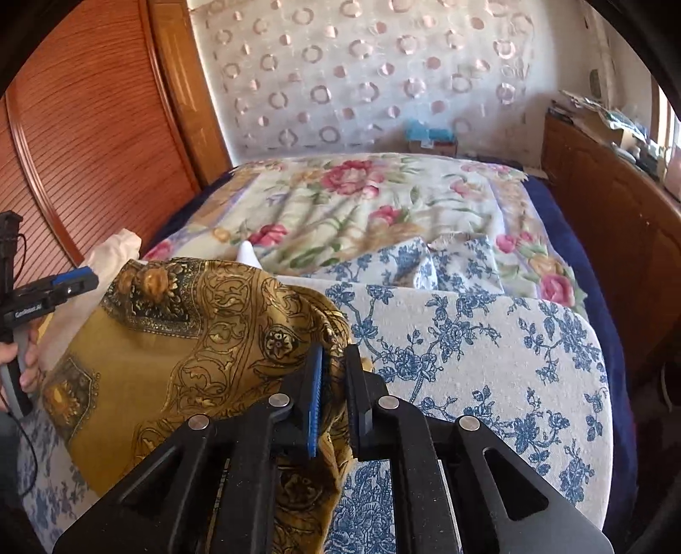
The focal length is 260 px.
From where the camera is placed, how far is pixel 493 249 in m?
0.569

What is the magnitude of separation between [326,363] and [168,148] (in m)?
1.218

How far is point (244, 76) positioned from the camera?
1380 millimetres

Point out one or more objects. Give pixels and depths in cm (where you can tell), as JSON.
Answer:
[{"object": "gold patterned scarf", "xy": [187, 340]}, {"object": "blue-floral padded board", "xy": [489, 340], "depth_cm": 14.8}]

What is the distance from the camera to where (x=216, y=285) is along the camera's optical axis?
0.168 meters

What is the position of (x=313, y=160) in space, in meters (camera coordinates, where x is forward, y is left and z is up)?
(1.114, 0.096, 0.559)

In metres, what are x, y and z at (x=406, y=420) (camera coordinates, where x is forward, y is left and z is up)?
(0.066, -0.021, -0.040)

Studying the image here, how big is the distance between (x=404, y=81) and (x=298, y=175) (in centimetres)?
103.8

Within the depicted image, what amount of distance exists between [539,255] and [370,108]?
144.3cm

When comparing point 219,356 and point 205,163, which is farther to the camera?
point 205,163

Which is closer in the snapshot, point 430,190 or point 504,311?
point 504,311

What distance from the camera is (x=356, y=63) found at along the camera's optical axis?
1223mm

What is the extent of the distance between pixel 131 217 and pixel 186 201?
0.320 m

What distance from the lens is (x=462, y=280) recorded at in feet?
1.603

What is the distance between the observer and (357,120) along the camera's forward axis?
5.012 ft

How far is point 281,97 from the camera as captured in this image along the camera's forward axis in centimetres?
148.6

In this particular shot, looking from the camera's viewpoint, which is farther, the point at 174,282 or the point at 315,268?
the point at 315,268

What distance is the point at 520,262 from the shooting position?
52.3cm
